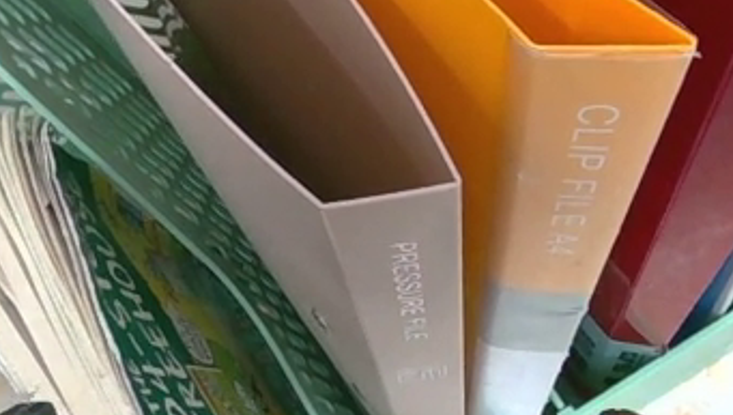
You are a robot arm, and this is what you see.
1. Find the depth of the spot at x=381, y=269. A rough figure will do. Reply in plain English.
161 mm, roughly.
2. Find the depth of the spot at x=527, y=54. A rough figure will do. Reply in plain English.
134 mm, roughly.
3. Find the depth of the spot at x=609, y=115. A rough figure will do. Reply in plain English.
144 mm, roughly.
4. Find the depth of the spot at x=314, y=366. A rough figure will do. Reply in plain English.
394 mm, roughly.
